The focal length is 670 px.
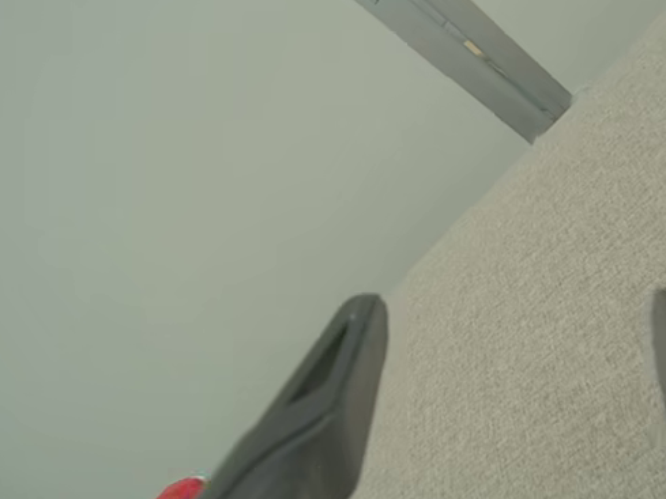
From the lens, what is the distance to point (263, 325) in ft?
3.056

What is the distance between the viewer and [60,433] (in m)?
1.060

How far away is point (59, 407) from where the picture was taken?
3.391ft

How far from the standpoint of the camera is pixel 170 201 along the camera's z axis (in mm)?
844

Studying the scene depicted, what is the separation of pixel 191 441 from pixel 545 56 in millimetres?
745

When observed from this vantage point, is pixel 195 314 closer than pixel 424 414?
No

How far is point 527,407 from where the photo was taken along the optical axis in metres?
0.267

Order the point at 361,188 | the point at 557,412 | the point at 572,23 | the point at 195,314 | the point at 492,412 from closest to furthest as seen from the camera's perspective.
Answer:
the point at 557,412, the point at 492,412, the point at 572,23, the point at 361,188, the point at 195,314

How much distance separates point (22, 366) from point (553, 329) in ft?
2.881

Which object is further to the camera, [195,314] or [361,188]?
[195,314]

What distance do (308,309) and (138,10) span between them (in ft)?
1.314

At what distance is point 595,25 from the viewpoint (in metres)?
0.679

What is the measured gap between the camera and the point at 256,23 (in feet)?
2.372

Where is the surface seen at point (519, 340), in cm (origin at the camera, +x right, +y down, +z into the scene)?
(8.5, 4.3, 29.9)

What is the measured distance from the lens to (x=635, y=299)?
0.244 metres

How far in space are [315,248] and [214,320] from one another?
0.175m

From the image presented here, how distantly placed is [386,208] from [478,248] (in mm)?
420

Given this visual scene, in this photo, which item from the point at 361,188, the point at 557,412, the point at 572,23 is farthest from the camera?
the point at 361,188

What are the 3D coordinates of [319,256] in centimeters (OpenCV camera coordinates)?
(-1.4, 1.0, 86.7)

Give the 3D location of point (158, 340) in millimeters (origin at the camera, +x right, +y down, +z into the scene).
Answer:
(-223, 122, 958)

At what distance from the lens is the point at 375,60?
72.8 centimetres

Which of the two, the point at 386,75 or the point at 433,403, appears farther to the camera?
the point at 386,75

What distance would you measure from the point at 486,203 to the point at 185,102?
1.437 feet
